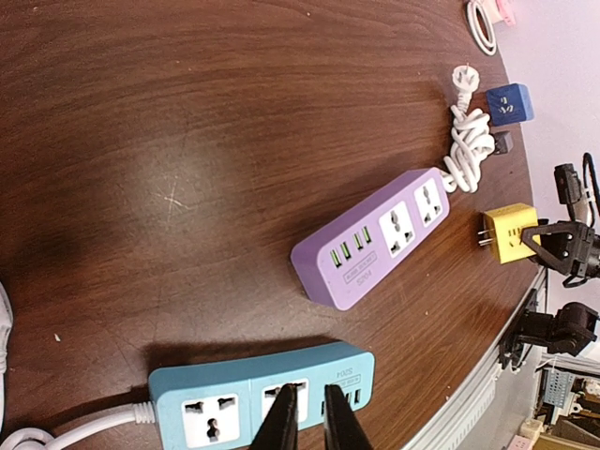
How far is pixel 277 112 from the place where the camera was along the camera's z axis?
0.211m

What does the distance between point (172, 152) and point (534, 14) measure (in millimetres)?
721

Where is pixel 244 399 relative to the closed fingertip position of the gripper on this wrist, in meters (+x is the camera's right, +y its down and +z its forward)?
(-0.038, 0.044, 0.072)

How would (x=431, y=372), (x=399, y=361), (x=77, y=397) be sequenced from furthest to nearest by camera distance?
1. (x=431, y=372)
2. (x=399, y=361)
3. (x=77, y=397)

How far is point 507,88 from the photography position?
1.242 feet

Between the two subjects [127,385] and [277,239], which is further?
[277,239]

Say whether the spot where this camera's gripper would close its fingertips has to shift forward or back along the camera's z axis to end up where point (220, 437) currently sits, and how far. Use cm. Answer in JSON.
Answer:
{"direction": "forward", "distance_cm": 6.3}

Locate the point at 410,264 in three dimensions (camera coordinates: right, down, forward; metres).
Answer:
(0.099, 0.030, 0.294)

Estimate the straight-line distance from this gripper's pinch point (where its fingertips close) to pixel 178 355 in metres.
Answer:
0.117

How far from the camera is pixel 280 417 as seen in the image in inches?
2.83

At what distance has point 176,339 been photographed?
0.174 m

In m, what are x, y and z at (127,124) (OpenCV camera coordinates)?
(-0.105, -0.064, 0.155)

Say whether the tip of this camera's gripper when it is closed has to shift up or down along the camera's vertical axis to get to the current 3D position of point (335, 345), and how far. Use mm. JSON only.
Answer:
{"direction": "down", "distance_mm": 33}

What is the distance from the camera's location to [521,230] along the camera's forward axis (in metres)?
0.338

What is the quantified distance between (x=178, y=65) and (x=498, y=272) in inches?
19.10

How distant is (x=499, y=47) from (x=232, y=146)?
2.044 ft

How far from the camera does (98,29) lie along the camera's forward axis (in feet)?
0.452

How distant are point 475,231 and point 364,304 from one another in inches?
8.51

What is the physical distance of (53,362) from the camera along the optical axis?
0.426 ft

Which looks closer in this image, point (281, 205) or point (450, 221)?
point (281, 205)

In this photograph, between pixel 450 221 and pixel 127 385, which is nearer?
pixel 127 385

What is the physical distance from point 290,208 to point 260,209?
0.023 m

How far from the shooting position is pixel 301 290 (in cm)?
22.4

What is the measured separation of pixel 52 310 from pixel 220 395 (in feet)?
0.351

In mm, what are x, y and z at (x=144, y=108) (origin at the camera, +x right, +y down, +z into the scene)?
(-97, -75, 161)

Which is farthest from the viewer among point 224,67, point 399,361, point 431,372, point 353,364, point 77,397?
point 431,372

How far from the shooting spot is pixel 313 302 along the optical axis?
0.226 meters
